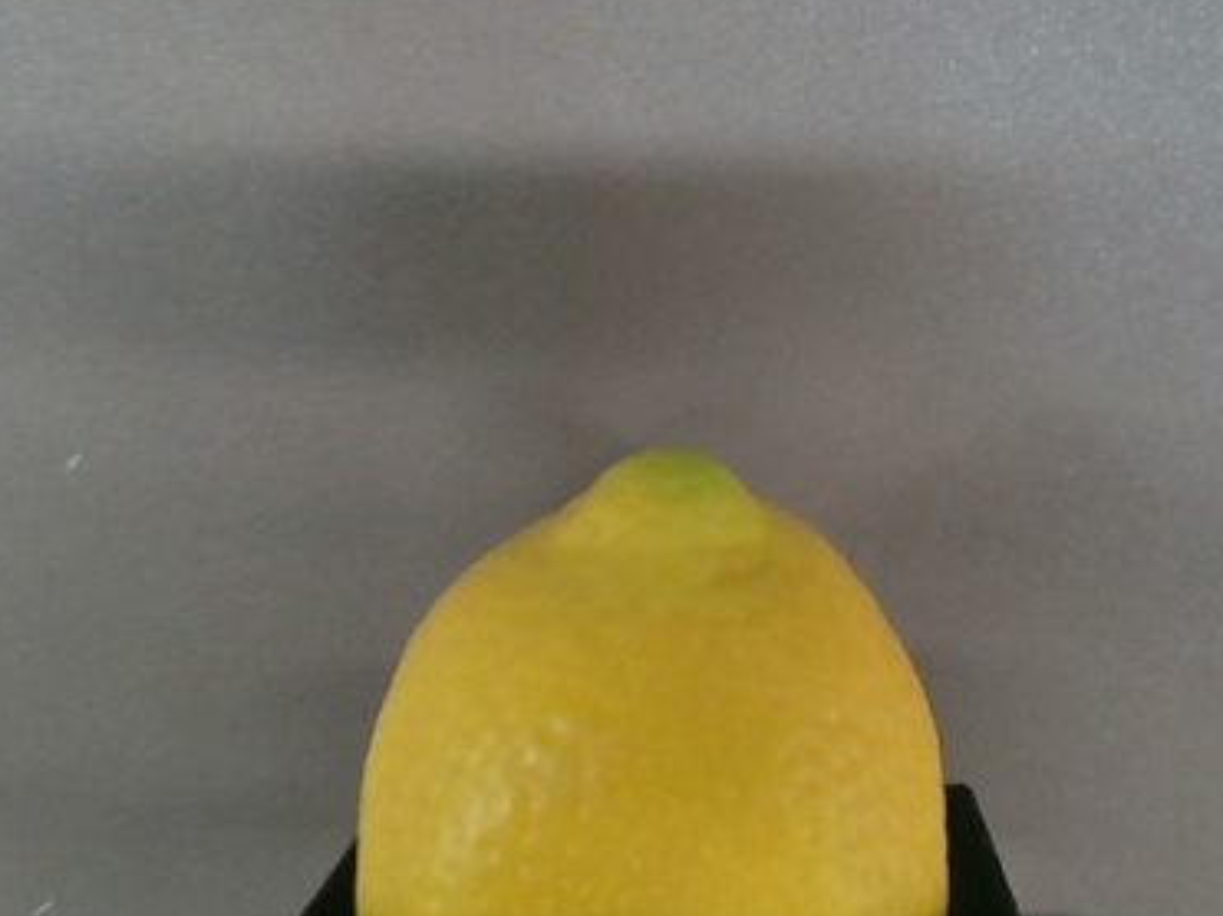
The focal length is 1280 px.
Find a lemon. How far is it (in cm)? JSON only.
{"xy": [654, 878], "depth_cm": 10.8}
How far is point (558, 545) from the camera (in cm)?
13.4
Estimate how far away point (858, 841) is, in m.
0.115
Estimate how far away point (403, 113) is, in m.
0.193
